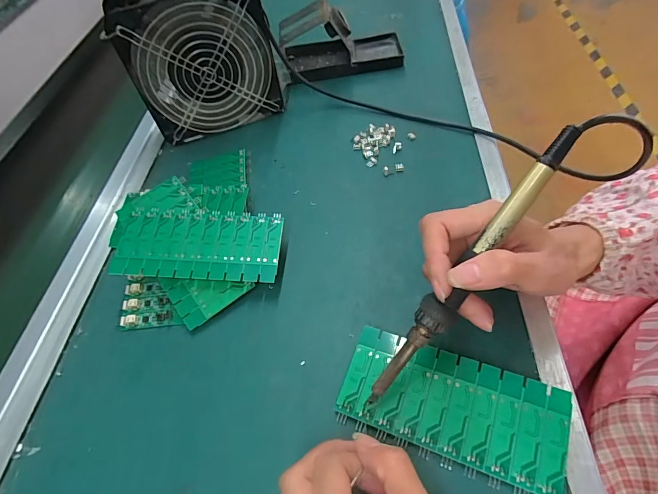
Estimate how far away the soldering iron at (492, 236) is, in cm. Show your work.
Opposite edges: (564, 128), (371, 404)
Real span across the view ≈ 20.3 cm
Span in pixels = √((564 − 371)² + (404 − 128)²) = 337 px
Focal length ≈ 380 px
Distance from the camera = focal length × real span / span in pixels = 380 × 20.3 / 337 = 22.9 cm
